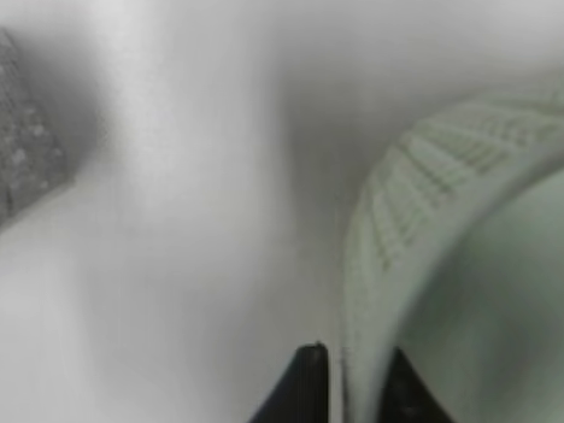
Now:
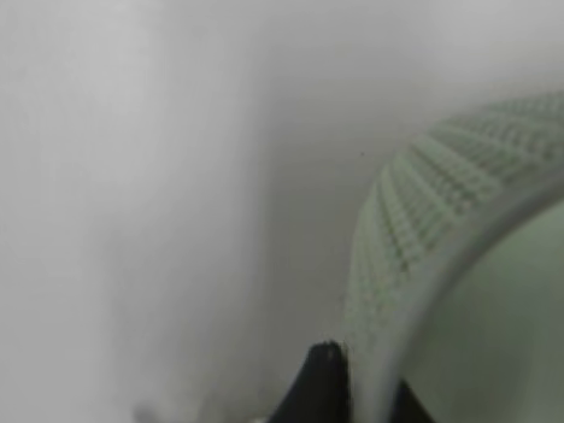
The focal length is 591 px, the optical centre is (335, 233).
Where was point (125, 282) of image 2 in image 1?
out of view
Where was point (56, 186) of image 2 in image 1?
out of view
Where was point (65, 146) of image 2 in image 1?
out of view
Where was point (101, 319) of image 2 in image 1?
out of view
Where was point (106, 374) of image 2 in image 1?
out of view
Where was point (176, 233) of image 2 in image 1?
out of view
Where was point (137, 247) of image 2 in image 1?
out of view
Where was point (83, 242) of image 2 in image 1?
out of view
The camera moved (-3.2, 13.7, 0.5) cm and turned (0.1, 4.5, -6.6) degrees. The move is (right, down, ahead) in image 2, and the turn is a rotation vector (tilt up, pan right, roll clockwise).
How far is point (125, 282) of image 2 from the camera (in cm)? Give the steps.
In image 1: out of view, so can't triangulate
Depth by eye ≈ 19.0 cm
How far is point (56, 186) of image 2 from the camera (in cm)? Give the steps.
In image 1: out of view, so can't triangulate
Depth by eye ≈ 17.8 cm
